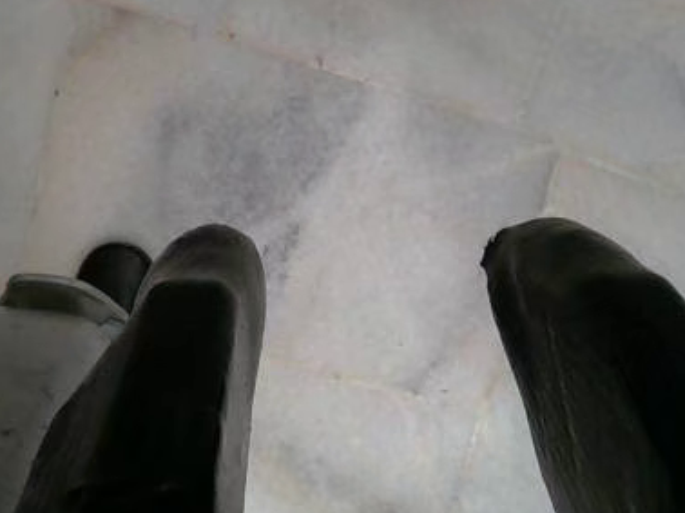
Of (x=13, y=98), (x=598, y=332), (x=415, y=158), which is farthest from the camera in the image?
(x=415, y=158)

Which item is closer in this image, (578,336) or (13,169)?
(578,336)

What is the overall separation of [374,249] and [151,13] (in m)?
0.281

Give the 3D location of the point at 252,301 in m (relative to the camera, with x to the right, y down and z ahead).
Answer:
(-0.011, 0.005, 0.089)

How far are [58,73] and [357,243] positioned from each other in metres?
0.296

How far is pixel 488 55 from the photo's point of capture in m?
0.654

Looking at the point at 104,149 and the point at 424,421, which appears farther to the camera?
the point at 424,421

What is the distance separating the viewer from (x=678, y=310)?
7.5 centimetres

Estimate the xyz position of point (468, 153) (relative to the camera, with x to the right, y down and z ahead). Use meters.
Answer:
(0.111, -0.093, 0.659)

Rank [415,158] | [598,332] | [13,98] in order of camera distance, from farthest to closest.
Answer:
1. [415,158]
2. [13,98]
3. [598,332]

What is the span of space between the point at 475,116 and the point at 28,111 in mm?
388

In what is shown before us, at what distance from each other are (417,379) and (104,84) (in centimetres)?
37.7

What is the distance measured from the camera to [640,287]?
78 millimetres

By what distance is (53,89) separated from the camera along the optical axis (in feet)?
1.923

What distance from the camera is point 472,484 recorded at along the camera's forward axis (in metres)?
0.698

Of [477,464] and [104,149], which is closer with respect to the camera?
[104,149]

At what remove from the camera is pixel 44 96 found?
1.921 feet

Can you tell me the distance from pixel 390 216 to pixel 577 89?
206 mm

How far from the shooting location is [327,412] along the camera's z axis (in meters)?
0.671

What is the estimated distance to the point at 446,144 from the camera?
0.654 meters

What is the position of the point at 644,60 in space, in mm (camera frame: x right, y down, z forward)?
(275, -180, 684)

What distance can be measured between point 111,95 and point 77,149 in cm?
5.5

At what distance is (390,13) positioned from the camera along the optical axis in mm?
634
